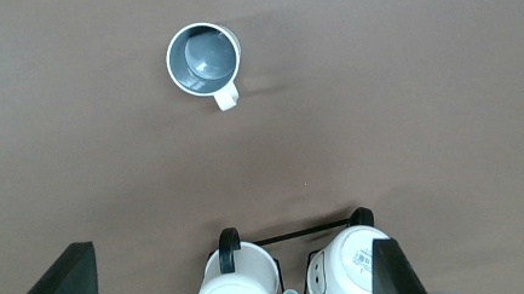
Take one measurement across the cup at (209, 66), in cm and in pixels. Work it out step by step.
Physical span ≈ 9.2 cm
Opposite edges: (167, 64), (238, 68)
Span in the image = √((238 - 167)² + (68 - 64)²) = 71 px
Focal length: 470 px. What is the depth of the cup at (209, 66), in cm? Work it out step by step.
Depth = focal length × physical span / span in the image = 470 × 9.2 / 71 = 60.9 cm
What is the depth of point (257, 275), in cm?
53.3
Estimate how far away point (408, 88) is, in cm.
62.0
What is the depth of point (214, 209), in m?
0.652
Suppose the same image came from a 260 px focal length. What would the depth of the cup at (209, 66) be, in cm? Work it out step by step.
Depth = focal length × physical span / span in the image = 260 × 9.2 / 71 = 33.7 cm
